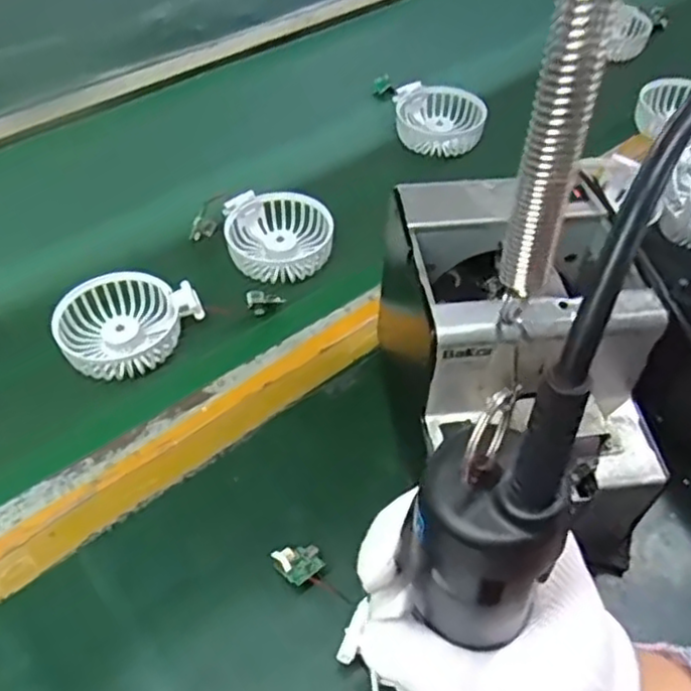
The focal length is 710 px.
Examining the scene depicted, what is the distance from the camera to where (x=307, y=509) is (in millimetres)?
455

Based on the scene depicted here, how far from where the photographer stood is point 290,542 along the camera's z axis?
43.9cm

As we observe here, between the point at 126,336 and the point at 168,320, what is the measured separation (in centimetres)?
3.4

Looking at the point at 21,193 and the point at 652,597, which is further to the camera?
the point at 21,193

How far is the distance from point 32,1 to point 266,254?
2.242 ft

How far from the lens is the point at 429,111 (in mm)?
713

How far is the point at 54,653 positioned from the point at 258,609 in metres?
0.113

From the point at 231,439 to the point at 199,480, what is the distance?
0.116 feet

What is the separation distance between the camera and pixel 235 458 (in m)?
0.471

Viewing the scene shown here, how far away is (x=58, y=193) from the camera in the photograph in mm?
1132

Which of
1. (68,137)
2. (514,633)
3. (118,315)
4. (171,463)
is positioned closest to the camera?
(514,633)

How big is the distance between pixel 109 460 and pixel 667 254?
428 mm

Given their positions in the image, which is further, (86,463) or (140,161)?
(140,161)

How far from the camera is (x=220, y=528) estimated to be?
1.440 ft

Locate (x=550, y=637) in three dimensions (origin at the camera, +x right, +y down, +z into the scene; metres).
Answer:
(0.067, 0.096, 0.235)

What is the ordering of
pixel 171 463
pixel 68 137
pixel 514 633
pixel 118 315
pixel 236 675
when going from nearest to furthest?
pixel 514 633
pixel 236 675
pixel 171 463
pixel 118 315
pixel 68 137

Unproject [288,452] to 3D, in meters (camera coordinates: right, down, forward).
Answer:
(-0.038, 0.072, 0.479)

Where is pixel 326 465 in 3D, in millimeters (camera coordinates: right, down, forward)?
(-12, 80, 474)

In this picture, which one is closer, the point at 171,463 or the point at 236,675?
the point at 236,675

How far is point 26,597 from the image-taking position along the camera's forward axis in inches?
16.18

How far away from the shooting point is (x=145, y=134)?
110.6cm

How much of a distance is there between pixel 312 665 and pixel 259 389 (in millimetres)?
191

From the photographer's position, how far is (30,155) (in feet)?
3.611
